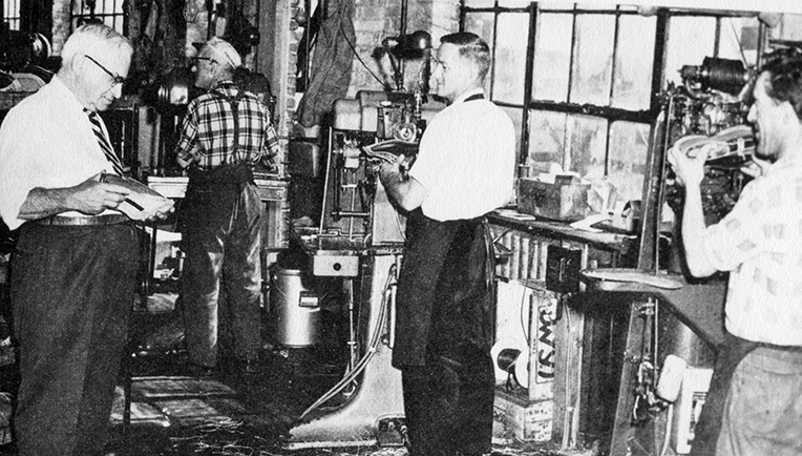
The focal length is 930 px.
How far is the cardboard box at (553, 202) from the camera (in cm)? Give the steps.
Edges: (517, 199), (589, 205)
Actual size ≈ 37.1 cm
Apparent size = √((589 - 517)² + (205 - 199)²) = 72 px
Distance = focal length · actual size / apparent size = 930 · 37.1 / 72 = 479.2 cm
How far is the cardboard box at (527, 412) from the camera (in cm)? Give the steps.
Edges: (494, 414), (553, 414)
Actual size ≈ 29.1 cm
Apparent size = 553 - 494 = 59 px
Distance = focal length · actual size / apparent size = 930 · 29.1 / 59 = 458.7 cm
